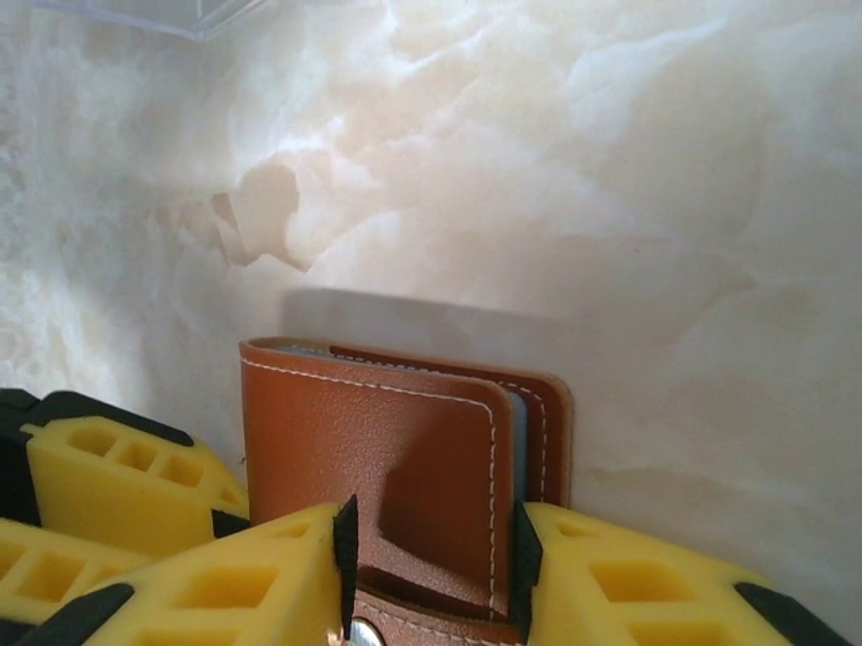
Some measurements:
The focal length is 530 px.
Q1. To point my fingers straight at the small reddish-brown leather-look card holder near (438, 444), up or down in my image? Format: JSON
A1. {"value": "up"}

